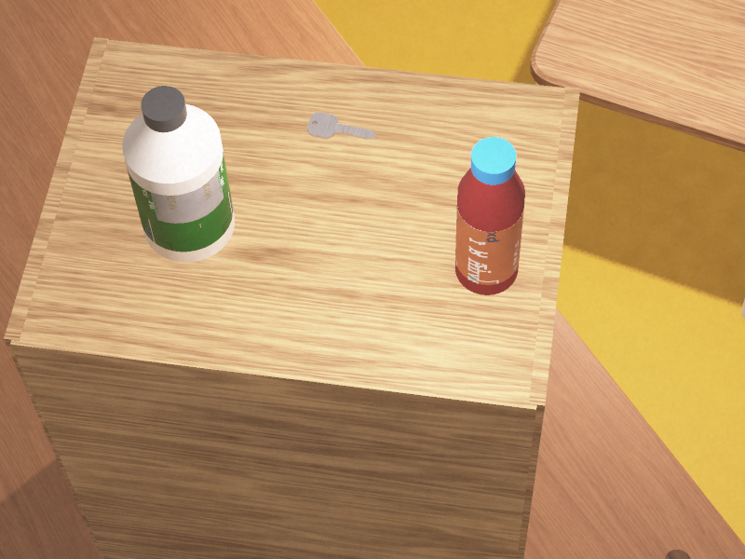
estimated depth of the bottle near (179, 177) (m): 1.16
depth at the key near (332, 127) (m): 1.31
Euclidean the key near (332, 127)–the bottle near (179, 177) (m): 0.19
